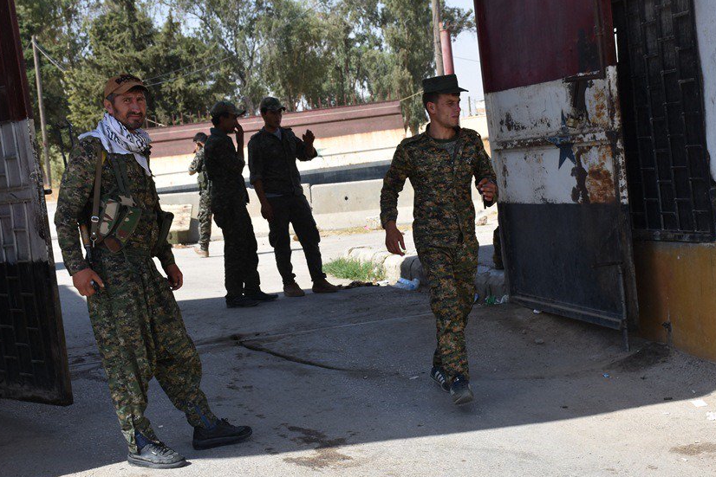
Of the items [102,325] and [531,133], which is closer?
[102,325]

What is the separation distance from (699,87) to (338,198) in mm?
12192

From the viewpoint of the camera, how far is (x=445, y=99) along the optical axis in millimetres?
4979

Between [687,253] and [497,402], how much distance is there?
57.6 inches

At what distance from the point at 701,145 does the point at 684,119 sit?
0.21 meters

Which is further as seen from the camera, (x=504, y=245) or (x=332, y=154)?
(x=332, y=154)

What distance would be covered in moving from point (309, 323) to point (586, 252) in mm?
2573

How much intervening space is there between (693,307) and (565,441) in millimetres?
1417

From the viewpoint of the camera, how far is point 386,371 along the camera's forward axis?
19.2 ft

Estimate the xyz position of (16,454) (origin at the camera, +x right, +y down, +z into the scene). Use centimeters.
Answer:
(-180, 114, 456)

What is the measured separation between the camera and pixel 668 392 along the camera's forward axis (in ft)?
16.2

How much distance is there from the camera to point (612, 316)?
5.64 m

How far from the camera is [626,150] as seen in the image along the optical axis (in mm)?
5806

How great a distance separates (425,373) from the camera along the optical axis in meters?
5.73

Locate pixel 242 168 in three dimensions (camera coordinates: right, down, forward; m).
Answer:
(-1.18, -0.71, 8.78)

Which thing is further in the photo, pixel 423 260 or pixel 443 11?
pixel 443 11

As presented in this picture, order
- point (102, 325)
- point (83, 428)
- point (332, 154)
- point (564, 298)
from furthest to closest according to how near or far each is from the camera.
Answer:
point (332, 154)
point (564, 298)
point (83, 428)
point (102, 325)

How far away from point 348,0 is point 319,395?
167 ft

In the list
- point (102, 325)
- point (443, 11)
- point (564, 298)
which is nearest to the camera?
point (102, 325)

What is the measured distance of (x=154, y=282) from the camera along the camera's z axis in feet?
13.8

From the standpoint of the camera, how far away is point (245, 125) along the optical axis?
23627 mm

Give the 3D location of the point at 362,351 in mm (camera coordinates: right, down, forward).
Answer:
(34, 830, 6345)

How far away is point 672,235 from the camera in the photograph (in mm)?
5388
